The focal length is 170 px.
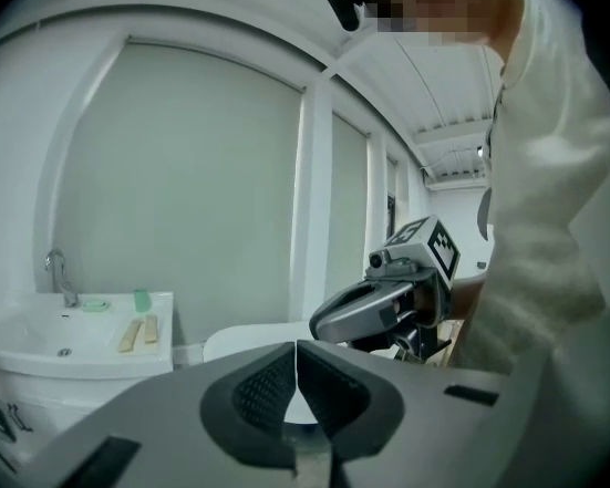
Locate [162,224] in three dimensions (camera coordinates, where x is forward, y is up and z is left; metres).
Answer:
(0.751, 0.127, 0.787)

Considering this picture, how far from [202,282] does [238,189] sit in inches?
25.11

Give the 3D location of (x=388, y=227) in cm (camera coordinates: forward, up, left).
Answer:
(252.1, 27.5, -130.9)

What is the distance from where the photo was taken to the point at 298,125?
1.310 metres

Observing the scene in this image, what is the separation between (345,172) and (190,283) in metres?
1.691

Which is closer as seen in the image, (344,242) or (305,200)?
(305,200)

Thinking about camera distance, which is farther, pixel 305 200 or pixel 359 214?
pixel 359 214

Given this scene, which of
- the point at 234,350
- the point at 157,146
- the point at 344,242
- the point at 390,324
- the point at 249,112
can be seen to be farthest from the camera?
the point at 344,242

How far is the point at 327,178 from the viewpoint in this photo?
1275 mm

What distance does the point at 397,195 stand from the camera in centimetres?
244.6

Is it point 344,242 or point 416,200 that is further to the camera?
point 416,200

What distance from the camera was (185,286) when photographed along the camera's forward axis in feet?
2.707

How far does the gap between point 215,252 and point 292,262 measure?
56.6 cm

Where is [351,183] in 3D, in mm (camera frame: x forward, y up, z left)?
(1735, 655, -498)

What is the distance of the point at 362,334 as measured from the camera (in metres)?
0.128

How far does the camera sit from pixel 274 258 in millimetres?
1202

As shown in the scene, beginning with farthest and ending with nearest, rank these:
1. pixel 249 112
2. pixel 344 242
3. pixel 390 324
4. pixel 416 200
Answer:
pixel 416 200
pixel 344 242
pixel 249 112
pixel 390 324

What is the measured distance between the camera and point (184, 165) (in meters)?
0.815

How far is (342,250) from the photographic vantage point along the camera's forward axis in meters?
1.656

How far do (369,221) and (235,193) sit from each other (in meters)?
1.483

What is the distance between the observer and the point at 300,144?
4.231ft

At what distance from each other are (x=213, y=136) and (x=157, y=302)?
1028 mm

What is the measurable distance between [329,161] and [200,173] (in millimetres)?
947
